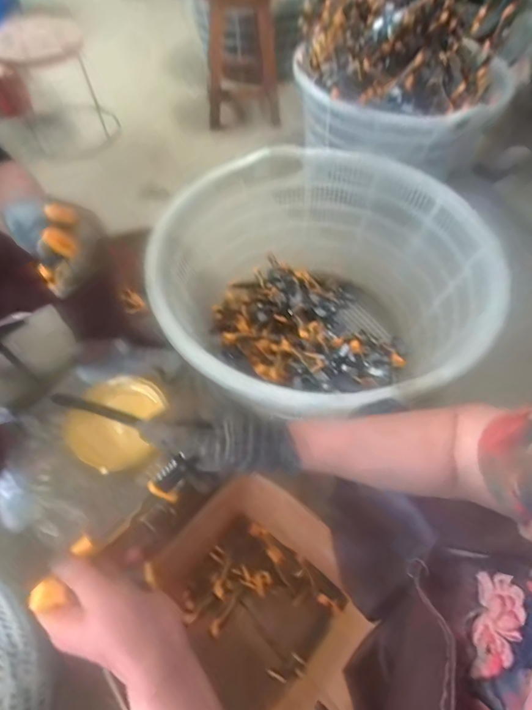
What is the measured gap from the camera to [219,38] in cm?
148.2

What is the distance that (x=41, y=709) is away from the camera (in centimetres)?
55.1

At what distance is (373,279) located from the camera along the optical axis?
994 mm

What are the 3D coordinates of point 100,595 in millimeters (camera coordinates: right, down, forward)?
(-134, 195, 308)

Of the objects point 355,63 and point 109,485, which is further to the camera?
point 355,63

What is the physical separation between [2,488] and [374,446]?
751 mm

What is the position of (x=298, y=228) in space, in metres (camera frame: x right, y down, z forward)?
(0.084, -0.330, 0.993)

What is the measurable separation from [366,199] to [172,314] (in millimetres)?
568

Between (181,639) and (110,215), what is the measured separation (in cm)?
126.3

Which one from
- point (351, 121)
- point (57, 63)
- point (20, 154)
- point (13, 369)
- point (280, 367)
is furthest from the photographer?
point (20, 154)

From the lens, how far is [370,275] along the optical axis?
3.252ft

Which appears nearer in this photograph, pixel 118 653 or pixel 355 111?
pixel 118 653

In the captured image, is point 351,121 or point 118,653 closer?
point 118,653

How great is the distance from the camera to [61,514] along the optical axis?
1.533 feet

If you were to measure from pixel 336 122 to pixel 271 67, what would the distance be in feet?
2.083

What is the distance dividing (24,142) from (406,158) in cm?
143.7

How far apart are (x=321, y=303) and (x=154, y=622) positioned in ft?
2.518

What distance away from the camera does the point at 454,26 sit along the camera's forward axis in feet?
3.447

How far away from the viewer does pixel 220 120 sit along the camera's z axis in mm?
1536

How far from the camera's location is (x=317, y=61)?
1169 mm

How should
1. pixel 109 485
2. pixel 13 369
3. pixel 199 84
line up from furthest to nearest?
pixel 199 84 > pixel 13 369 > pixel 109 485

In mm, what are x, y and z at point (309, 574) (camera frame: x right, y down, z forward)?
(78, 390, 674)

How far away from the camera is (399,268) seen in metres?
0.955
